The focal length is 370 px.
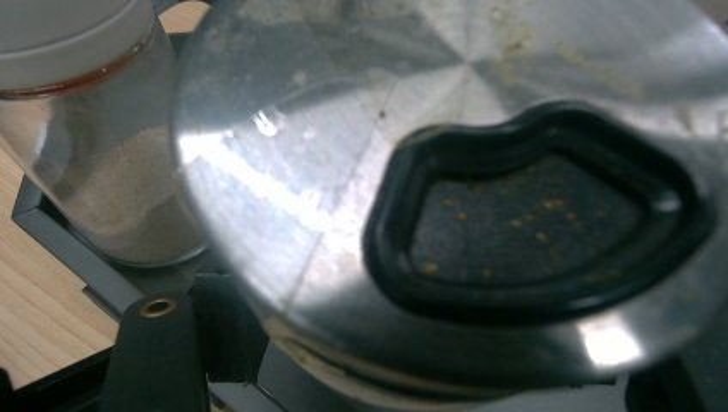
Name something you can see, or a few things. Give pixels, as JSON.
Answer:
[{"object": "jar", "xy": [95, 172]}]

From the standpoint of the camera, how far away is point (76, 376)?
9.56 inches

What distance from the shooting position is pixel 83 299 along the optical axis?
26.8 cm

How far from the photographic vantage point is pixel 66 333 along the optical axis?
25.6cm
